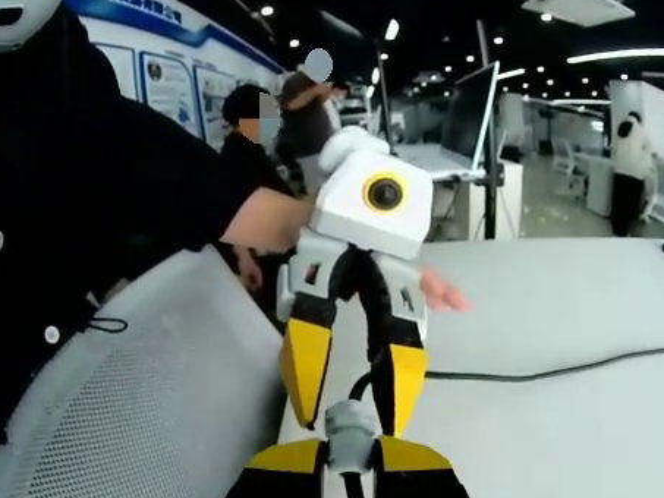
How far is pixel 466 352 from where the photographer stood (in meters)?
0.32

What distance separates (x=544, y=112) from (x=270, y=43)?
422.6 cm

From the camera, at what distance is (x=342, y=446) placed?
0.09 meters

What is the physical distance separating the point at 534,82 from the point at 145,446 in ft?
19.04

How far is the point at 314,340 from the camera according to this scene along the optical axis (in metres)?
0.15

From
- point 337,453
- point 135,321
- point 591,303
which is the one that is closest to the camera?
point 337,453

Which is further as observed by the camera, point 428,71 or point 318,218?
point 428,71

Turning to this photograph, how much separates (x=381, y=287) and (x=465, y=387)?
17.7 cm

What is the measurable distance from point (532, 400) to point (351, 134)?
0.971ft

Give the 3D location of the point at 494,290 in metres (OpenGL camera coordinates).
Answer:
(0.252, -0.059, -0.433)

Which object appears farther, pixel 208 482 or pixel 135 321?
pixel 135 321

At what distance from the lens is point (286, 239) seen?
0.32 meters

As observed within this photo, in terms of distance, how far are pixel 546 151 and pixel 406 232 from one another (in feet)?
17.14

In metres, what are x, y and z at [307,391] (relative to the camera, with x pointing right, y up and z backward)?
(-0.011, -0.062, -0.127)

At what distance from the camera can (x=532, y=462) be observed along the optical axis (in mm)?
175

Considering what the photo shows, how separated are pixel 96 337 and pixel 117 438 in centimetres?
8.4

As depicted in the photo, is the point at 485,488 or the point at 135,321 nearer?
the point at 485,488

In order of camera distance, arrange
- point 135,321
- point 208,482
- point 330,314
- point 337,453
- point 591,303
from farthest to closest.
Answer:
point 591,303
point 135,321
point 208,482
point 330,314
point 337,453

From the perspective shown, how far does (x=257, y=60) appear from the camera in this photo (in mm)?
3292

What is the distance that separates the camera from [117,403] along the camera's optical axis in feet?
0.58

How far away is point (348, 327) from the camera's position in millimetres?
404

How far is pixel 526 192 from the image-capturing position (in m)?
3.56

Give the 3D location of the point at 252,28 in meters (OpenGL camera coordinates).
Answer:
(-0.914, 2.628, -2.910)
